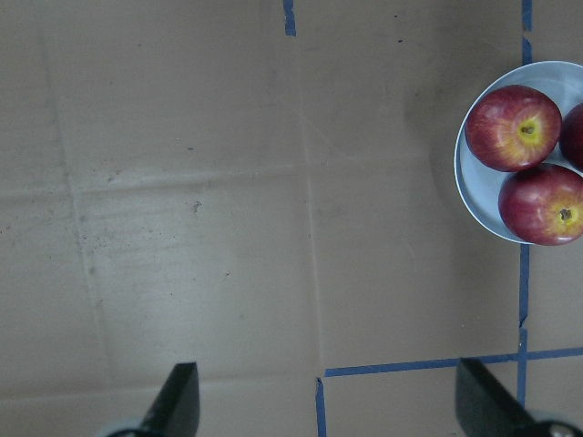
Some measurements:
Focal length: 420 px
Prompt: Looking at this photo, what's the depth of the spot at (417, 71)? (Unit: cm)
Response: From the viewpoint of this photo, the spot at (417, 71) is 43.0 cm away.

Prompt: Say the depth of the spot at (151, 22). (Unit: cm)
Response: The estimated depth of the spot at (151, 22) from the camera is 42.1 cm.

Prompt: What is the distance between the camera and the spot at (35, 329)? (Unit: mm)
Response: In this image, the depth of the spot at (35, 329) is roughly 476 mm.

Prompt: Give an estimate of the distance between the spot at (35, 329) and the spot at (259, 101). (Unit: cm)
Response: The straight-line distance between the spot at (35, 329) and the spot at (259, 101) is 35.7 cm.

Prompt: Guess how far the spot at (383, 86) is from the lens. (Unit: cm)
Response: Along the camera's viewing axis, the spot at (383, 86) is 43.3 cm out.

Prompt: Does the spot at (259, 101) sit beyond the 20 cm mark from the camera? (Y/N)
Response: Y

